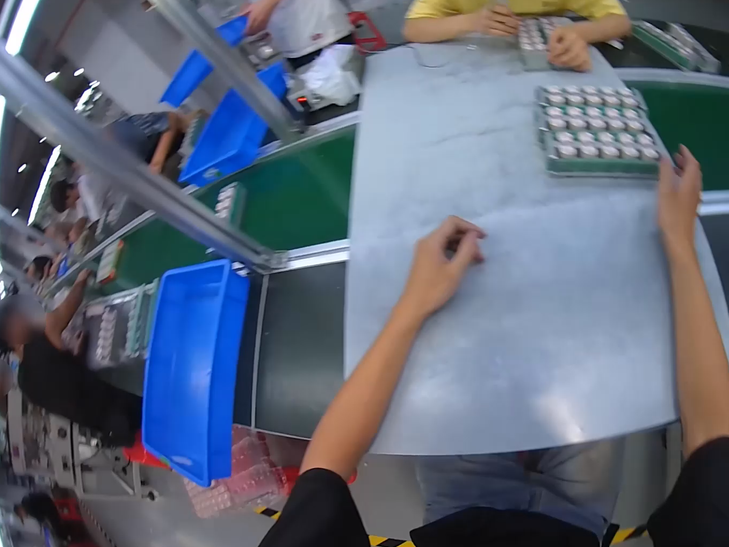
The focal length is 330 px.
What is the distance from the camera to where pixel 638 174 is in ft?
1.095

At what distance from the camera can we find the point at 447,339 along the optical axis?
400 millimetres

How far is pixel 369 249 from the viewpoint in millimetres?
514

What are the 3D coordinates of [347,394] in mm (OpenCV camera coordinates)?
(-24, 144, 376)

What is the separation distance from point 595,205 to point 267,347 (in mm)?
588

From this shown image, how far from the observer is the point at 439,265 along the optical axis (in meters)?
0.383

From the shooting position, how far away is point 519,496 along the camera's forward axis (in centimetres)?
40.1

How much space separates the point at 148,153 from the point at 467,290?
1697 millimetres

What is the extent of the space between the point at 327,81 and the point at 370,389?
68.1cm

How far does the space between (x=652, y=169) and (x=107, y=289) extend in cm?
189.1

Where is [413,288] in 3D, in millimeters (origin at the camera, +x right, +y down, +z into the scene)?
(59, 18, 393)

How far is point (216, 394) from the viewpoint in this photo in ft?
1.704

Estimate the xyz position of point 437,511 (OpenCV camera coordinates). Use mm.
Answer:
(109, 406, 444)

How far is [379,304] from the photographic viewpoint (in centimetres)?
46.8

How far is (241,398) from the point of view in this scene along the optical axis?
55.4 cm

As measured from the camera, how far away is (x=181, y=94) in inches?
31.97
